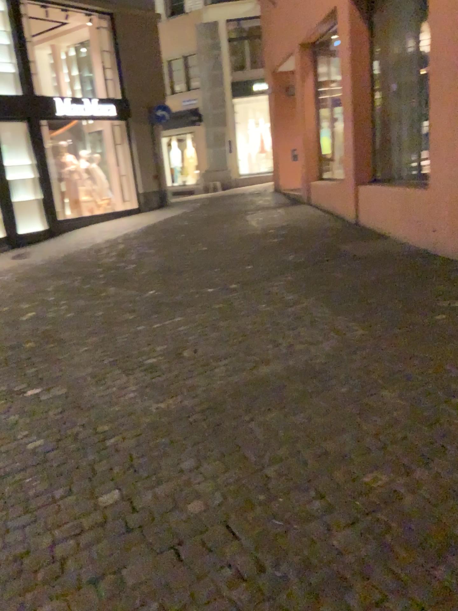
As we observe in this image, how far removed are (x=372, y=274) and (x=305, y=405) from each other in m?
2.57

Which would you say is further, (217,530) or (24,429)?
(24,429)

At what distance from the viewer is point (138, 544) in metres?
1.95

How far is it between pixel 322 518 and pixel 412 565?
0.37 m

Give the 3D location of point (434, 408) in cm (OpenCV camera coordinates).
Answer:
(102, 54, 251)

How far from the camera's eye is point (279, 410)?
2758 mm

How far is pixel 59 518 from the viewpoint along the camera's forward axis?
86.1 inches

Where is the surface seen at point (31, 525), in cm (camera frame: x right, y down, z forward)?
(-84, 96, 217)

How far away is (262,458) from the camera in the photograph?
2355 mm

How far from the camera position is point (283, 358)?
3430 mm

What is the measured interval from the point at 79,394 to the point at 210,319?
1.41m

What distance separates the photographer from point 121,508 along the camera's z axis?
2.18 meters

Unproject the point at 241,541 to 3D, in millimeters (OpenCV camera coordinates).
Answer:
(48, 890, 1867)

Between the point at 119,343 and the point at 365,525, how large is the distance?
2.92 metres

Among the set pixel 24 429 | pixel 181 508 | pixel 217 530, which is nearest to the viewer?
pixel 217 530

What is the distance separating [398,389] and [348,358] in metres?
0.53

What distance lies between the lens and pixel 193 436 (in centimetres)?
265

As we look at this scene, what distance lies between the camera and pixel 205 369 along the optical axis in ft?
11.4

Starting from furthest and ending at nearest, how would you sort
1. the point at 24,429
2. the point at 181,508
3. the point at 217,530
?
the point at 24,429 > the point at 181,508 > the point at 217,530

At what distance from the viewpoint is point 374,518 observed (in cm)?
186

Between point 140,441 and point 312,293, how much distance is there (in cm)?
250
